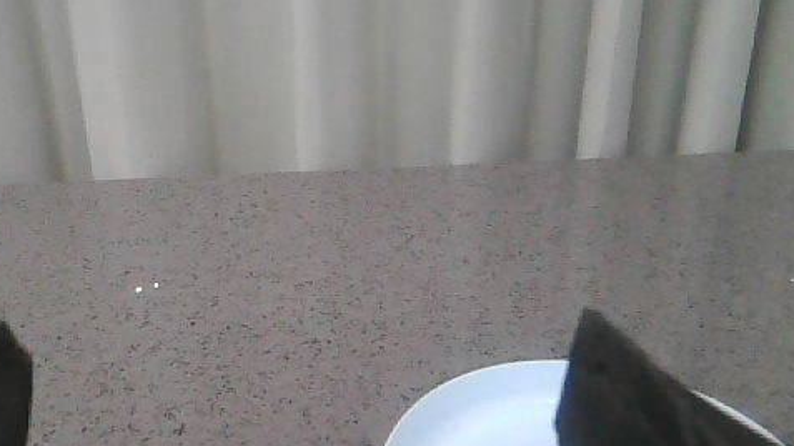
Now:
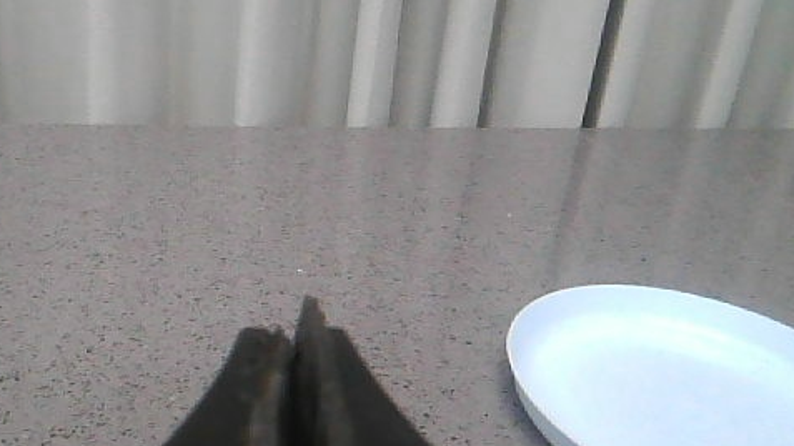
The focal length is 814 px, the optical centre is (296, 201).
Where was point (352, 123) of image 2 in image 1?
[583, 155]
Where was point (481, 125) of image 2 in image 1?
[742, 149]
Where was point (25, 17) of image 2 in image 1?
[234, 68]
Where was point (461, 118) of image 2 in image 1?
[717, 142]
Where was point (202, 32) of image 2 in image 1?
[411, 68]
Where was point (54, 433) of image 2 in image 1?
out of view
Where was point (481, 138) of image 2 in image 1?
[744, 166]
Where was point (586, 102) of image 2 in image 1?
out of view
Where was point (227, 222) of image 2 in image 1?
[451, 292]
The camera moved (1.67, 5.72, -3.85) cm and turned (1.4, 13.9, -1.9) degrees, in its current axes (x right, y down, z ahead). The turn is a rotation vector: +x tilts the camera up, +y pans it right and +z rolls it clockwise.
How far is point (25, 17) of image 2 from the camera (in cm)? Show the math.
Match in image 1: (234, 68)
Lens distortion: small
Corrected for the turn = (234, 68) rotated by (-1.4, -13.9, 1.9) degrees = (33, 77)
Parallax in y = 77 − 17 = 60 px
Pixels from centre = 77 − 201 = -124 px
Depth = (focal length × move down − pixels from centre × move ahead) / parallax = (814 × 5.72 − (-124) × (-3.85)) / 60 = (4656.08 − 477.4) / 60 = 4178.68 / 60 = 69.6 cm
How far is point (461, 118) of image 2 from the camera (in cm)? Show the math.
Match in image 1: (717, 142)
Lens distortion: small
Corrected for the turn = (717, 142) rotated by (-1.4, -13.9, 1.9) degrees = (492, 176)
Parallax in y = 176 − 118 = 58 px
Pixels from centre = 176 − 201 = -25 px
Depth = (focal length × move down − pixels from centre × move ahead) / parallax = (814 × 5.72 − (-25) × (-3.85)) / 58 = (4656.08 − 96.25) / 58 = 4559.83 / 58 = 78.6 cm
